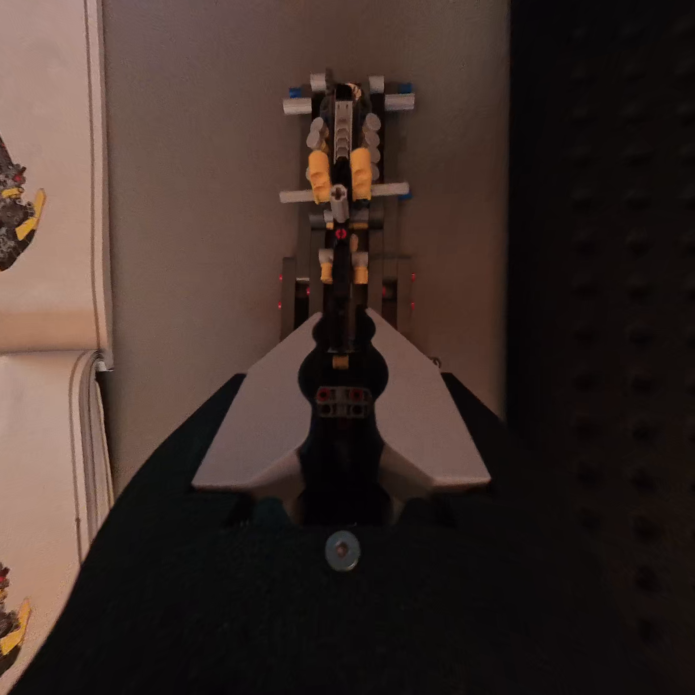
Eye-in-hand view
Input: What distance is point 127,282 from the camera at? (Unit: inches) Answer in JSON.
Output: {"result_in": 7.2}
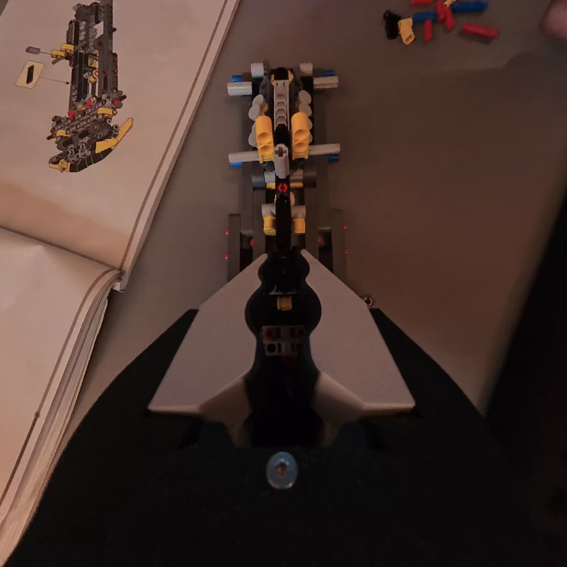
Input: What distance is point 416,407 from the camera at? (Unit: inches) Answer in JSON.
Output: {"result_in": 2.5}
